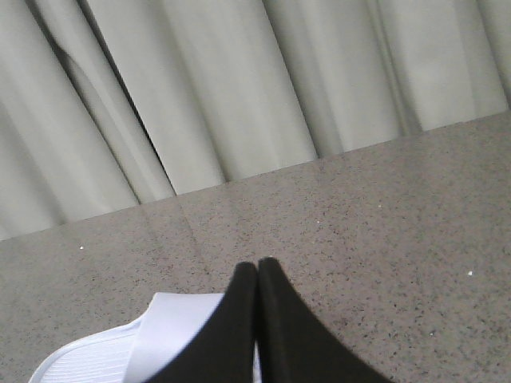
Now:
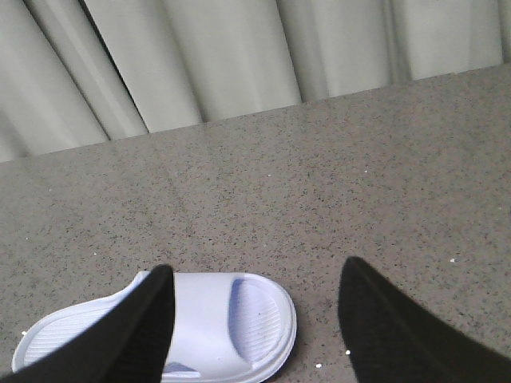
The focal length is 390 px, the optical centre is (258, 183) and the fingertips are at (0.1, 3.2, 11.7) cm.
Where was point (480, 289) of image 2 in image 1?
[501, 296]
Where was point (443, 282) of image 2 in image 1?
[462, 293]
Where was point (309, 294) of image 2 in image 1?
[324, 315]
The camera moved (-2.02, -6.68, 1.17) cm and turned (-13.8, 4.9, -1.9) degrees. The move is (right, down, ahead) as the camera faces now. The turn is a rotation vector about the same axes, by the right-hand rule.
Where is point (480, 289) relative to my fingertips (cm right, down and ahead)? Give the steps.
Match in image 1: (501, 296)
Lens distortion: small
With the camera's turn undone = (501, 296) rotated by (13.8, -4.9, 1.9) degrees = (446, 203)
Disparity in y = 203 - 289 = -86 px
Pixels from centre = 203 - 183 = 20 px
Depth = (focal length × move down - pixels from centre × move ahead) / disparity = (390 × (-6.68) - 20 × 1.17) / (-86) = (-2605.2 - 23.4) / (-86) = -2628.6 / (-86) = 30.6 cm
Right of the camera ≈ 17.2 cm
Down from the camera ≈ 8.2 cm
Offset = (right, down, depth) - fingertips = (17.2, 8.2, 30.6) - (0.1, 3.2, 11.7) = (17.1, 5.0, 18.9) cm
If I closed now, would that point be between the fingertips? no
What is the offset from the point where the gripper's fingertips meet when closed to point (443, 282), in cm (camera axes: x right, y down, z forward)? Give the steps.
Match in image 1: (462, 293)
Lens distortion: small
With the camera's turn undone = (462, 293) rotated by (13.8, -4.9, 1.9) degrees = (413, 200)
Disparity in y = 200 - 282 = -82 px
Pixels from centre = 200 - 183 = 17 px
Depth = (focal length × move down - pixels from centre × move ahead) / disparity = (390 × (-6.68) - 17 × 1.17) / (-82) = (-2605.2 - 19.89) / (-82) = -2625.09 / (-82) = 32.0 cm
Right of the camera = (x - centre x) × depth / focal length = (443 - 258) × 32.0 / 390 = 15.2 cm
Down from the camera = (y - centre y) × depth / focal length = (282 - 183) × 32.0 / 390 = 8.1 cm
Offset = (right, down, depth) - fingertips = (15.2, 8.1, 32.0) - (0.1, 3.2, 11.7) = (15.1, 4.9, 20.3) cm
If I closed now, would that point be between the fingertips? no
